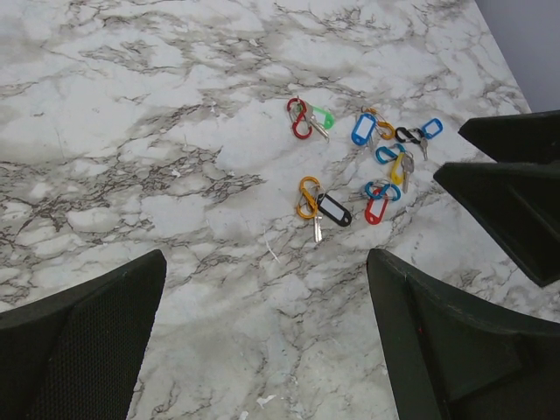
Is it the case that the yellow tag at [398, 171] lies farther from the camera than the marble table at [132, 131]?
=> yes
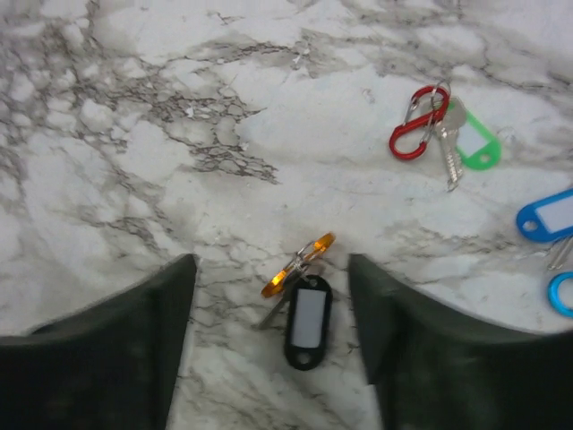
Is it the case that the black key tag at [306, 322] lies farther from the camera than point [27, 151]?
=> no
